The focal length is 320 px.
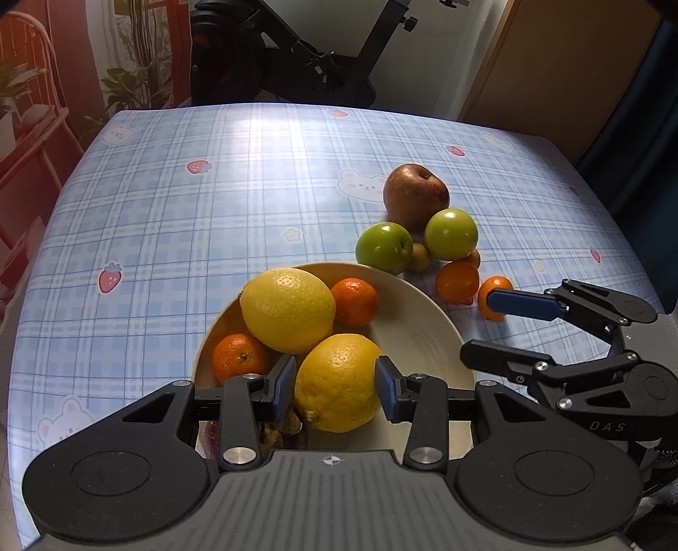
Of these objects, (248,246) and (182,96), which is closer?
(248,246)

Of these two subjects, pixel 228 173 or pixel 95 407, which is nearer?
pixel 95 407

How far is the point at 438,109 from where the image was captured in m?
1.036

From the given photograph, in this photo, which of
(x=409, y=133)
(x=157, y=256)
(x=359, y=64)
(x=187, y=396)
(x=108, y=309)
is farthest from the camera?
(x=359, y=64)

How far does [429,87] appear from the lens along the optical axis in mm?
1092

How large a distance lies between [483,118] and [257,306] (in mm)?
679

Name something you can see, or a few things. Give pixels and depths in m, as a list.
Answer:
- red apple [415,197]: 0.268 m
- lemon [339,382]: 0.149 m
- exercise bike [297,55]: 0.681 m
- blue checked tablecloth [212,191]: 0.301 m
- cream plate [424,322]: 0.240 m

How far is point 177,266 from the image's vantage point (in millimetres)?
251

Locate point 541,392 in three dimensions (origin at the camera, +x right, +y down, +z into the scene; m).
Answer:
(0.103, 0.052, 0.126)

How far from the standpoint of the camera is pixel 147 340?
214 millimetres

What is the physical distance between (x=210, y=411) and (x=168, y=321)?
0.536 ft

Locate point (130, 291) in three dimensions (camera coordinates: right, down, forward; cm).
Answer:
(-17.2, 0.4, 23.1)

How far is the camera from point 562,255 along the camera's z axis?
0.345 m

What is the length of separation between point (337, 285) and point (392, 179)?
124 mm

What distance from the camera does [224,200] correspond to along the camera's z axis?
297 mm

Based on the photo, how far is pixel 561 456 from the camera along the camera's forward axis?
0.050 m

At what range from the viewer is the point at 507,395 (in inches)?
3.28

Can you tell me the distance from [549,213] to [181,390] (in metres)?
0.500
